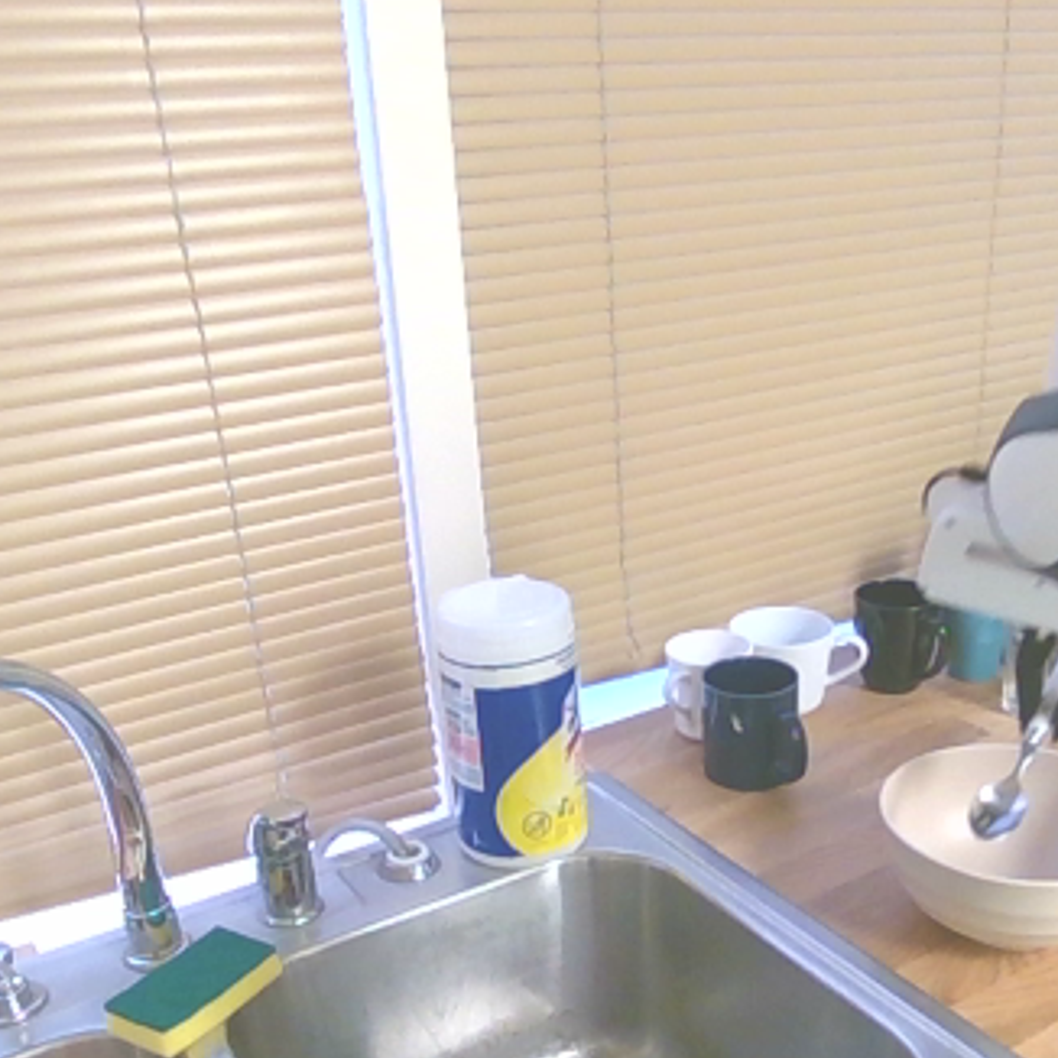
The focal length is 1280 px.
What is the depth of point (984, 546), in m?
0.81
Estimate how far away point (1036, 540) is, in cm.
61.8
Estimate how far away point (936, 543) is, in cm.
82.6
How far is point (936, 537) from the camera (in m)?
0.82
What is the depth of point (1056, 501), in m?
0.60
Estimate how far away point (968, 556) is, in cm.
82.2
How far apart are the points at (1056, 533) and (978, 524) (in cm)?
19.8
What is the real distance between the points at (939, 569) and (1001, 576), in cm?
4.0
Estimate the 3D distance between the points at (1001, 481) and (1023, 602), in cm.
20.7
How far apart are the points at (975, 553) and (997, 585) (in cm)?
2.6
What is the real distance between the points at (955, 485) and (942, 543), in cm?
3.8
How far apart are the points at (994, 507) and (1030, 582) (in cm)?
18.4
